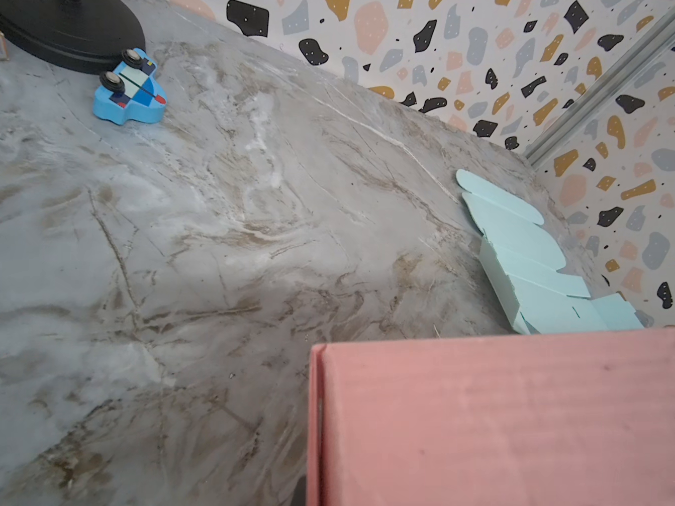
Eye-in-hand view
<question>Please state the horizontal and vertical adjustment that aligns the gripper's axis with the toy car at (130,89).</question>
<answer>left 14.8 cm, up 10.9 cm</answer>
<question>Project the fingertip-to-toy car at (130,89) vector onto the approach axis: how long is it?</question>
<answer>25.2 cm</answer>
